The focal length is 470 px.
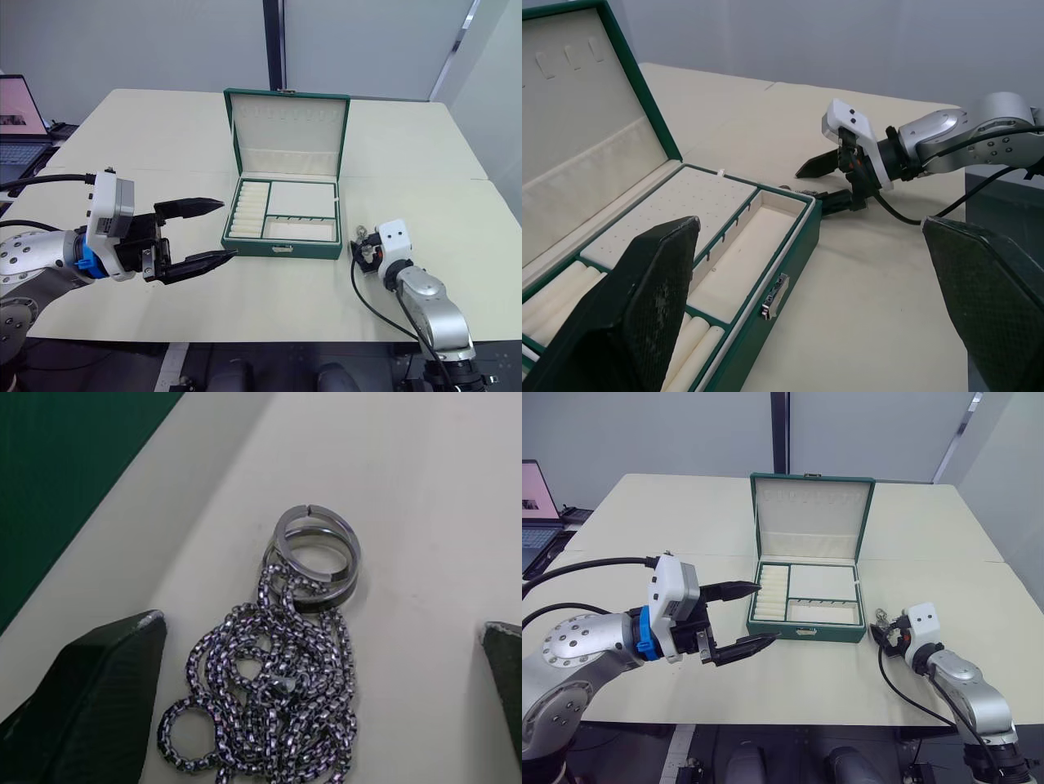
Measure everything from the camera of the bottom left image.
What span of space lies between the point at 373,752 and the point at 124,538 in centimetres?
7.5

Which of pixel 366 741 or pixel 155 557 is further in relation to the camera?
pixel 155 557

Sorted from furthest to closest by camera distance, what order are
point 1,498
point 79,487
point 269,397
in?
point 269,397 → point 79,487 → point 1,498

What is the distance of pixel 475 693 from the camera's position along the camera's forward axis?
0.311 feet

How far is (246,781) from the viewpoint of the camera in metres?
0.088

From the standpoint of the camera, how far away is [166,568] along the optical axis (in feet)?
0.368

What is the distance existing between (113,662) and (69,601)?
36mm

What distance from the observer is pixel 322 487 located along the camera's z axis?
126 mm

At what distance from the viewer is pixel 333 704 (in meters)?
0.090

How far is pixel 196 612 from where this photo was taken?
107 millimetres

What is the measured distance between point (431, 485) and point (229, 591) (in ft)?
0.205

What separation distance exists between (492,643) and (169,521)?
0.265ft

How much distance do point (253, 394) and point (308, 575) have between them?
0.074 metres

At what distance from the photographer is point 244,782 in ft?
0.287

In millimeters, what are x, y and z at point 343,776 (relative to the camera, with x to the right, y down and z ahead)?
(15, 35, 86)

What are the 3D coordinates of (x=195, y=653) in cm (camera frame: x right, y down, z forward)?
(-1.4, 1.4, 9.9)

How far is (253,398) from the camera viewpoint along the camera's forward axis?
14.6cm

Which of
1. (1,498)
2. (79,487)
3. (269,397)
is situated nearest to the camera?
(1,498)

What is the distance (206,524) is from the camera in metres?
0.119

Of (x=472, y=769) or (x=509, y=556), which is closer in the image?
(x=472, y=769)

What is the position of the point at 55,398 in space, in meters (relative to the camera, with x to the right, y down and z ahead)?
(-0.039, -0.036, 0.091)

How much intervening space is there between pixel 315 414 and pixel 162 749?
10.6 centimetres

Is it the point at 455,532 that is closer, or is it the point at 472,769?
the point at 472,769
